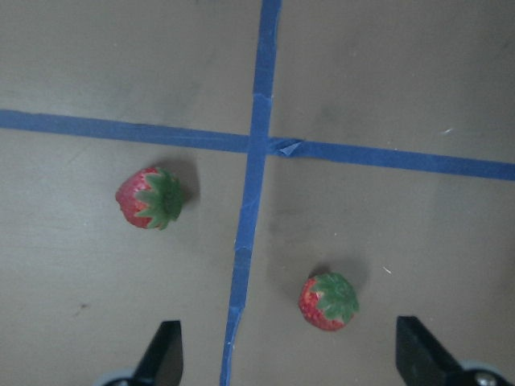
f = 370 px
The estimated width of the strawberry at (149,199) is 32 mm.
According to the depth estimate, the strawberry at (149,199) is 181 mm from the camera.
